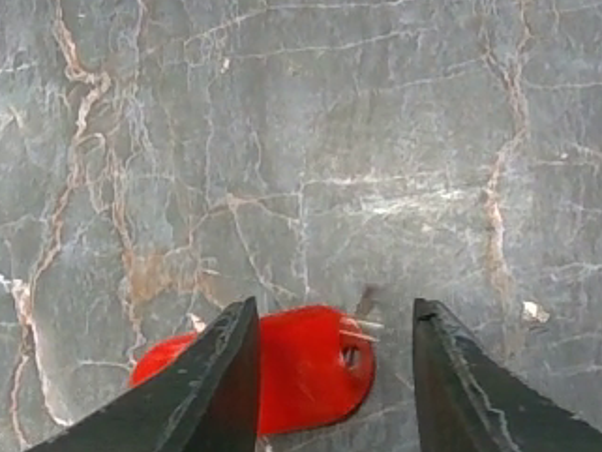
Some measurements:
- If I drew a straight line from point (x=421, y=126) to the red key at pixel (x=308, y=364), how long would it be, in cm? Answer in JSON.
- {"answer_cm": 5.2}
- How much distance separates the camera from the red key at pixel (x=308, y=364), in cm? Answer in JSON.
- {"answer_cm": 15.3}
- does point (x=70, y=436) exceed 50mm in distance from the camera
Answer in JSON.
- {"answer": true}
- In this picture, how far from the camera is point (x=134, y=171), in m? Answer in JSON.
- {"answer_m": 0.173}
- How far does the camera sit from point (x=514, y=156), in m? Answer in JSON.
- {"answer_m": 0.157}
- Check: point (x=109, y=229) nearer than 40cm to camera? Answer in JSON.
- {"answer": true}
